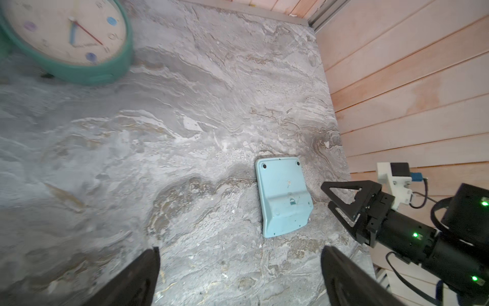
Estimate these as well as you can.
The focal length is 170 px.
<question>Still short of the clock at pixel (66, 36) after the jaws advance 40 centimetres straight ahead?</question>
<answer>no</answer>
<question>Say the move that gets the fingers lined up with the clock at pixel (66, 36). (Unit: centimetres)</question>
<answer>20.4 centimetres left and 11.5 centimetres up</answer>
